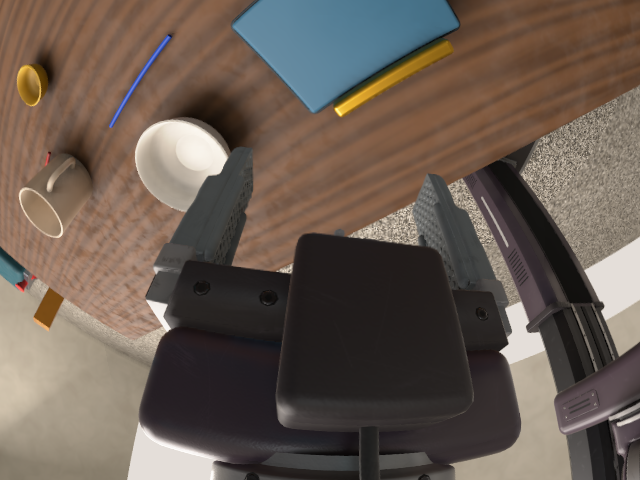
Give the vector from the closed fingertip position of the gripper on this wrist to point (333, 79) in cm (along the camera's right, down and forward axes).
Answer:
(0.2, -11.6, 8.3)

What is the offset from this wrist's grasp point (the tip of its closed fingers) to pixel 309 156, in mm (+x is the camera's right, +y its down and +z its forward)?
(-24, -76, 210)

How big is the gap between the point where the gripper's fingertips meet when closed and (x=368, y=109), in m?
0.206

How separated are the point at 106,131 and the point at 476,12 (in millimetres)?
517

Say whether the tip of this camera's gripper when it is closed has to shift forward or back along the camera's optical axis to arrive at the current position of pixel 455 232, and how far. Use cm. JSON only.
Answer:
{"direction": "back", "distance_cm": 4.1}

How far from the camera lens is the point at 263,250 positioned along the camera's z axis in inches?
19.73

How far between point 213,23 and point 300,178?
0.235 m

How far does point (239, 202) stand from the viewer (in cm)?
13.1

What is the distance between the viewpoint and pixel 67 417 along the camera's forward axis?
2.483m

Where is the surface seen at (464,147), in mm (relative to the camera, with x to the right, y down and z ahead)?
(194, -124, 337)

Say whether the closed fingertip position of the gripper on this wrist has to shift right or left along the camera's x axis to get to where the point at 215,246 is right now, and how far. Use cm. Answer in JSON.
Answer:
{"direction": "left", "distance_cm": 4.6}

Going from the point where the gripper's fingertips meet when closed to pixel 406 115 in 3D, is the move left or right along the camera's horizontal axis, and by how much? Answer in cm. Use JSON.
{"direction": "right", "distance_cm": 9.5}

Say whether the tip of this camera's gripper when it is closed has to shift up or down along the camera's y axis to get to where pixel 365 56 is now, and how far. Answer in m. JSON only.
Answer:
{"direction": "up", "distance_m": 0.132}

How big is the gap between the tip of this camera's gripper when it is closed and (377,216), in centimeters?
29.0

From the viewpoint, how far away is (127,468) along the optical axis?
2.789 meters

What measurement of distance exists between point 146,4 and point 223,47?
0.121 meters

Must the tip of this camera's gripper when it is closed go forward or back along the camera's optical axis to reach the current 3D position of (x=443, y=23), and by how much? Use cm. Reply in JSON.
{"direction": "forward", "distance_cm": 3.3}

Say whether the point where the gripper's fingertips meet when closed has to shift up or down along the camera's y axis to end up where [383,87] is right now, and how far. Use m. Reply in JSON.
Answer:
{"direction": "up", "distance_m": 0.104}

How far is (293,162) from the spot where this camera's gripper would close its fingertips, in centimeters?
23.3

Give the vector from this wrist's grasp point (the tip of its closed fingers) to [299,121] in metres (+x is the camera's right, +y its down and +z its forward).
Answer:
(-0.035, -0.112, 0.175)
